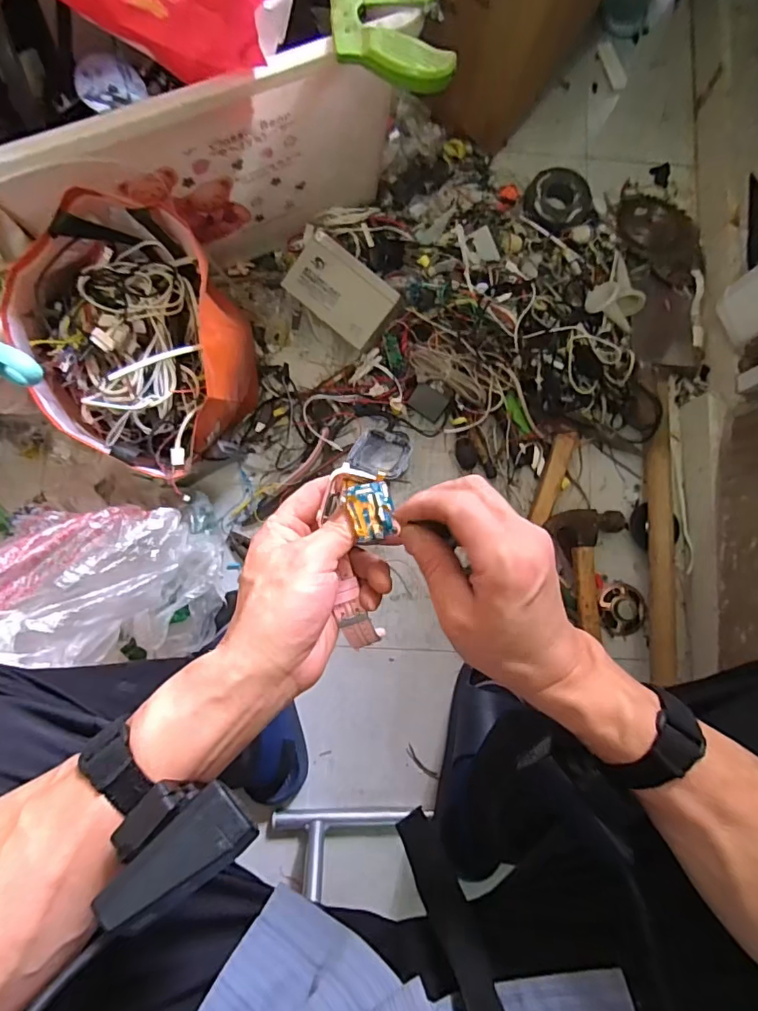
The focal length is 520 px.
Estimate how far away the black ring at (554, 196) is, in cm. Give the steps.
Edge pixels: (522, 200), (593, 200)
Actual size ≈ 10.8 cm
Size in the image = 593 - 522 = 71 px
Distance = focal length · actual size / size in the image = 520 · 10.8 / 71 = 79.1 cm
